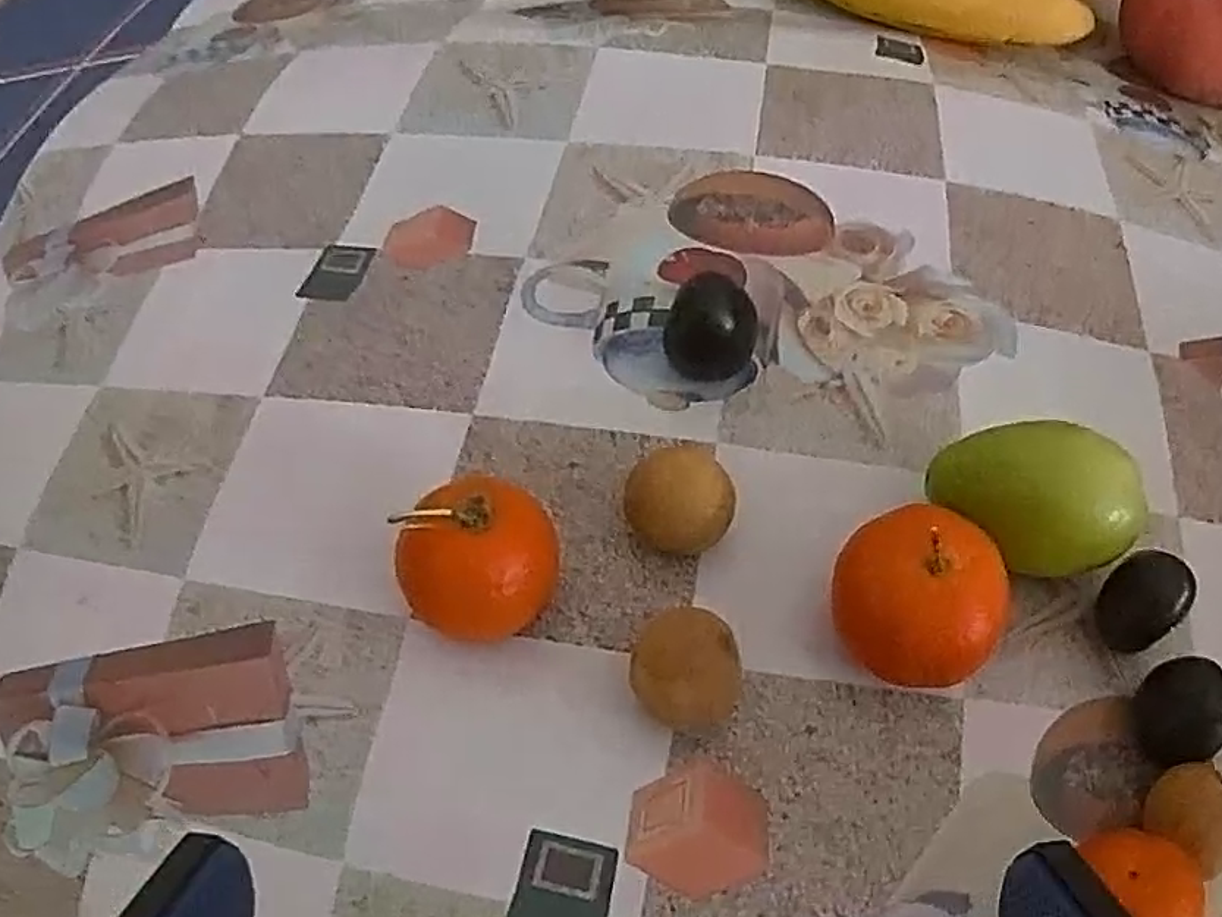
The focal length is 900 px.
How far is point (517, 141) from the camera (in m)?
0.29
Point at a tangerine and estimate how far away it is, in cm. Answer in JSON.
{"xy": [476, 559], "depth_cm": 18.9}
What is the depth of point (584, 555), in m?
0.22
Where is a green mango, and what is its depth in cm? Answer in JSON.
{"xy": [1046, 487], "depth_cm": 18.5}
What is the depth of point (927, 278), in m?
0.26
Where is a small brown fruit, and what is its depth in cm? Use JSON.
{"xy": [688, 659], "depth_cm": 18.5}
